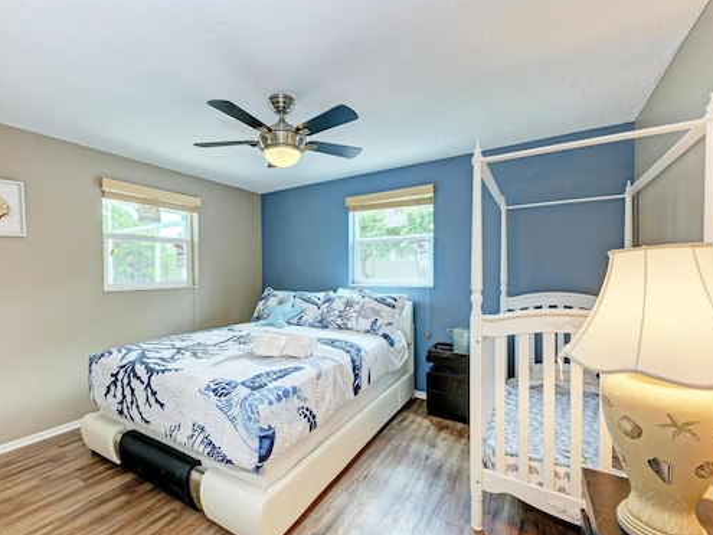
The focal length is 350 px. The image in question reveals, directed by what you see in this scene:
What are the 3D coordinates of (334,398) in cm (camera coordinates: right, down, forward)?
(-15, 80, 212)

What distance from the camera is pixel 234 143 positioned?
2.06 meters

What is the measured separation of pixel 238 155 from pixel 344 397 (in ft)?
7.58

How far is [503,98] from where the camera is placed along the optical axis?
237cm

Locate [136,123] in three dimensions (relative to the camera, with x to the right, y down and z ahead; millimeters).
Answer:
(-1639, -1065, 2408)

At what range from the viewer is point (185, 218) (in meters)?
3.71

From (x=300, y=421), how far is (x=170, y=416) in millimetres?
738

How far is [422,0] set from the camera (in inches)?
57.4

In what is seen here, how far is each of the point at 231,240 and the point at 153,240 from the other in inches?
39.0

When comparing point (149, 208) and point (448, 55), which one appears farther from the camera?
point (149, 208)

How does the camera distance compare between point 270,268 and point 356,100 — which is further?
point 270,268

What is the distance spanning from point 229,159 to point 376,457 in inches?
112

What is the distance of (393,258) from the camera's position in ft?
12.6

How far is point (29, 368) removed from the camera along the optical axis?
2454 mm

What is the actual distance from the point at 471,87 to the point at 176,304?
10.9ft

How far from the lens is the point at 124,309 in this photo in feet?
10.1

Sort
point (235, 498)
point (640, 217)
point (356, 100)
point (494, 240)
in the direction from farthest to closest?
point (494, 240), point (640, 217), point (356, 100), point (235, 498)

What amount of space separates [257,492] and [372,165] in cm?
298

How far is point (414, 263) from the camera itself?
3.74 metres

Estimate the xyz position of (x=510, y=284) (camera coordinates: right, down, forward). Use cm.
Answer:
(133, 15, 324)

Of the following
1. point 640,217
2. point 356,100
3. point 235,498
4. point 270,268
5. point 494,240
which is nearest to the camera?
point 235,498

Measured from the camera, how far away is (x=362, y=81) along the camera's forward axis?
2029 mm

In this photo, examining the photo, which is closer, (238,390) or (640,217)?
(238,390)
